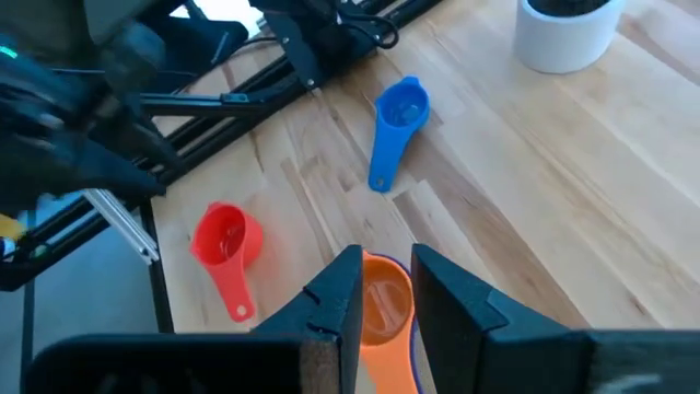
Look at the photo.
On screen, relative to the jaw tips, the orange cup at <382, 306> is lower.
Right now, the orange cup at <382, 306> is 10 inches from the gripper tips.
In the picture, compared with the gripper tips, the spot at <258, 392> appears lower.
